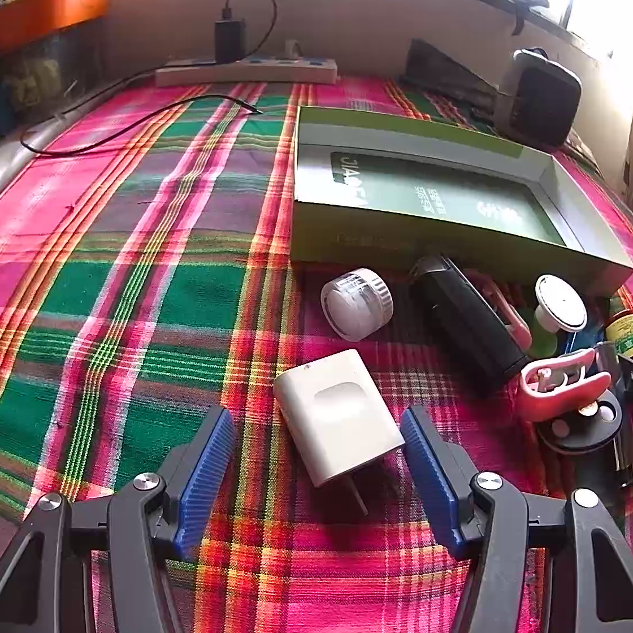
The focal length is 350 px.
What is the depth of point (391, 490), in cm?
11.3
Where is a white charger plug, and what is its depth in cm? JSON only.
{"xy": [337, 420], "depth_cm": 10.9}
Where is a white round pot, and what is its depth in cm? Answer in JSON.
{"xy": [357, 303], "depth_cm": 13.4}
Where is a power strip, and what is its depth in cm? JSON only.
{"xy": [247, 71], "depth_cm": 37.5}
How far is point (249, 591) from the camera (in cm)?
8.7
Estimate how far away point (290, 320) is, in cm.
15.4
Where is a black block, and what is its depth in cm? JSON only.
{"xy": [467, 324], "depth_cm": 13.3}
